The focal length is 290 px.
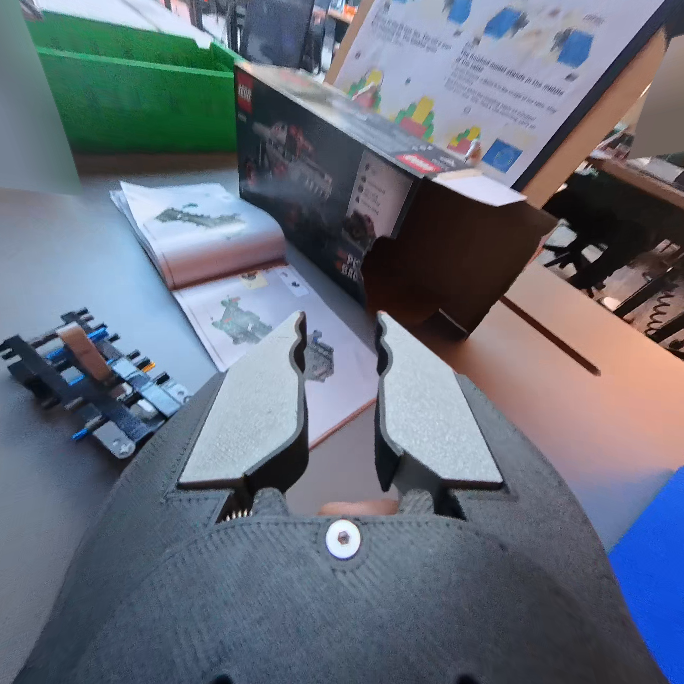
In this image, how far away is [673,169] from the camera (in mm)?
1273

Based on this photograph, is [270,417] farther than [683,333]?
No

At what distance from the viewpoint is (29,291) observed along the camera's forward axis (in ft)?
0.781

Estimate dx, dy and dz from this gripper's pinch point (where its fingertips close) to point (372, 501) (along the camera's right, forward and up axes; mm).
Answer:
(22, 44, -123)

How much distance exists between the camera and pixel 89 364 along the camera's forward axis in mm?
141

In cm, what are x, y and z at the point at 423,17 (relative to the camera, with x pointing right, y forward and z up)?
(9.3, 32.8, 37.1)

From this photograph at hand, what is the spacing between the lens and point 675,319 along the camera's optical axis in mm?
1362

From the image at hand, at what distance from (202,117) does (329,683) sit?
57.9cm

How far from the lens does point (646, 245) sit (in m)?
1.500

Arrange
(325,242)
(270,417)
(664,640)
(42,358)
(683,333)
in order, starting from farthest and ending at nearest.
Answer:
(683,333) → (325,242) → (42,358) → (664,640) → (270,417)

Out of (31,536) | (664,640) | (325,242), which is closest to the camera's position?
(664,640)

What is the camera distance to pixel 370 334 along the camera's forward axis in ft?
0.972

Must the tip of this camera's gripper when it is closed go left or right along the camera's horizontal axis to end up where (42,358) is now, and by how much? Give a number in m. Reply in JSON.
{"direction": "left", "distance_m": 0.193}

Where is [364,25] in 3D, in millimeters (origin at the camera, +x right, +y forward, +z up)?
(29, 363, 400)

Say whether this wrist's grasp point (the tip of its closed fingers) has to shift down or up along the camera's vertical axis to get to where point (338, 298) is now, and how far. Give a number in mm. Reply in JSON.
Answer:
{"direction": "up", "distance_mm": 35}

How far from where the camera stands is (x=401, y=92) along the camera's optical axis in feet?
1.139

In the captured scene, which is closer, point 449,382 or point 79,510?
point 449,382

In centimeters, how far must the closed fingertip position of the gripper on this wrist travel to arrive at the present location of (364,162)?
16.2

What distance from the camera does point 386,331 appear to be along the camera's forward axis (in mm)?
117

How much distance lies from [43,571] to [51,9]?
26.98 inches

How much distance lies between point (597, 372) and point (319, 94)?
44.4cm

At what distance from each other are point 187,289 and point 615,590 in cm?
31.2

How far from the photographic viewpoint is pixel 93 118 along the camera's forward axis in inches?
14.26

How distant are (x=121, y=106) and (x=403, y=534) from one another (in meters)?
0.548

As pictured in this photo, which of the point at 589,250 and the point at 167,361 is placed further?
the point at 589,250

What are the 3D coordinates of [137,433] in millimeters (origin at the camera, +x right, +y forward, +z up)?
(-95, 134, -43)

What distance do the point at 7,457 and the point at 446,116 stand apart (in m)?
0.476
